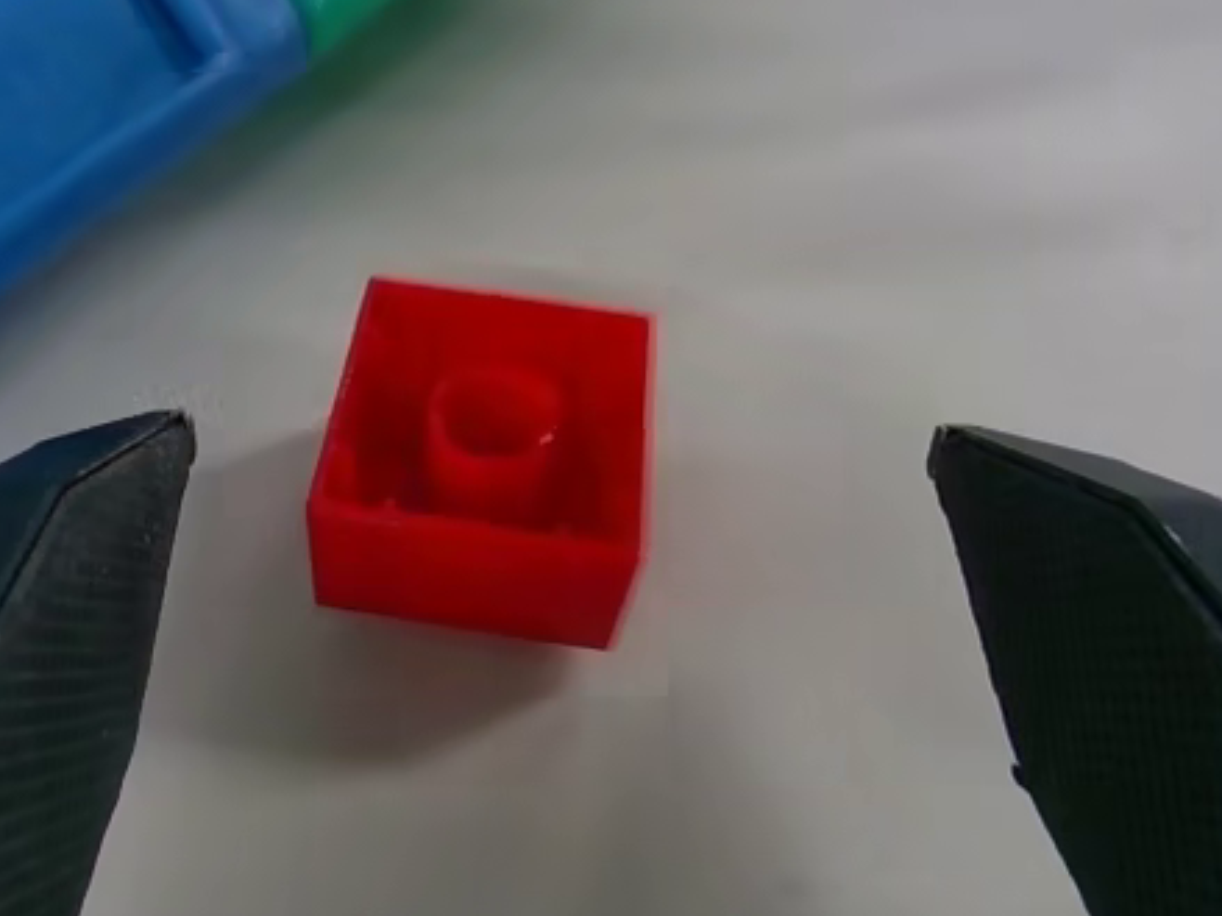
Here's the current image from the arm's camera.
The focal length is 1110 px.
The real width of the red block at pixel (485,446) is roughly three centimetres.
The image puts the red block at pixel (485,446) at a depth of eleven centimetres.
